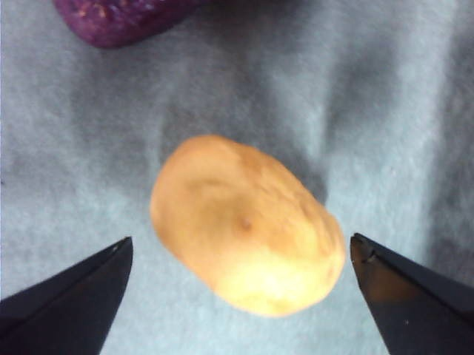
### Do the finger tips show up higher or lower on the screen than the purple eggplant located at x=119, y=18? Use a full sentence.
In the photo, the finger tips appear lower than the purple eggplant located at x=119, y=18.

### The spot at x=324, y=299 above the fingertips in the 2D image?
No.

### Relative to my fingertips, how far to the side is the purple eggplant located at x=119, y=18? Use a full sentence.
The left-right offset of the purple eggplant located at x=119, y=18 with respect to the end effector is 4.3 centimeters left.

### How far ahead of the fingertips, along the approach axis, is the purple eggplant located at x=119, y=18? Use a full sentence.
Depth-wise, along the approach, the purple eggplant located at x=119, y=18 lies in front of the fingers by 1.7 centimeters.

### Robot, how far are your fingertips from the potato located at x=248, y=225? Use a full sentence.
Right now, the potato located at x=248, y=225 is 1.5 centimeters from the gripper tips.

